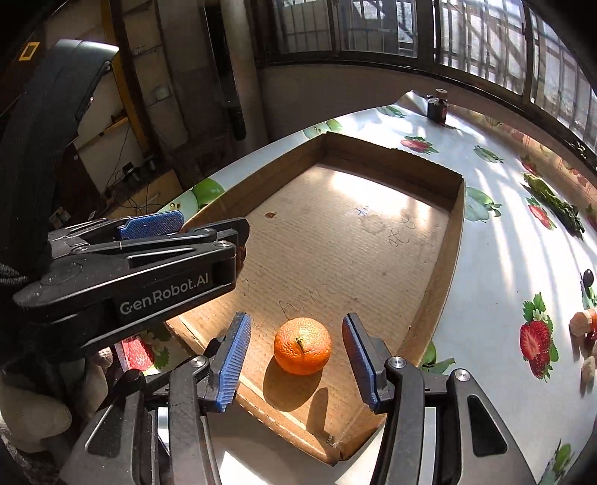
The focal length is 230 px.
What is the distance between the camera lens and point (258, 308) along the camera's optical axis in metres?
0.168

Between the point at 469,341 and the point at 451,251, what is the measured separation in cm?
7.3

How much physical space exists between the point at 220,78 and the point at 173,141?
0.623 metres

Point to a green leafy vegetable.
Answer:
(552,202)

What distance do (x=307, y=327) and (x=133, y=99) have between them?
6.376 feet

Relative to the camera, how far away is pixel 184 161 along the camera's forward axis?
4.085 ft

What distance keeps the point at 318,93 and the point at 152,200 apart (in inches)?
53.69

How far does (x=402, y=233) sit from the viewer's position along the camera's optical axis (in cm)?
20.0

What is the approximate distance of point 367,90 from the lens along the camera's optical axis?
1.048 meters

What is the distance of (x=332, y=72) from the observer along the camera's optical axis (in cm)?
109.6

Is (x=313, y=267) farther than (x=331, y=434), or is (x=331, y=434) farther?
(x=313, y=267)

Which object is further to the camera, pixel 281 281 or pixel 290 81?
pixel 290 81

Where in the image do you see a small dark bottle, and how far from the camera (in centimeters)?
(437, 106), 40.6 centimeters

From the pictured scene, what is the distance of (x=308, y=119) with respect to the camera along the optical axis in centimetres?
150.6

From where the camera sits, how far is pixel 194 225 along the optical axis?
0.195 metres

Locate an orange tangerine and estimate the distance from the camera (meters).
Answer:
(302,345), 0.119 meters

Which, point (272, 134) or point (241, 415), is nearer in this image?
point (241, 415)

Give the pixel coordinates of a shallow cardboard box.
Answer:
(453, 224)

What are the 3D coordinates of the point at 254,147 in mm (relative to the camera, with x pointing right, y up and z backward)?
(-341, 932, -1761)

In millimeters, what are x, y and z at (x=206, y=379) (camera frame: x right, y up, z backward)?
(-33, -45, -71)

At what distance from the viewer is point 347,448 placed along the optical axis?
0.082 m
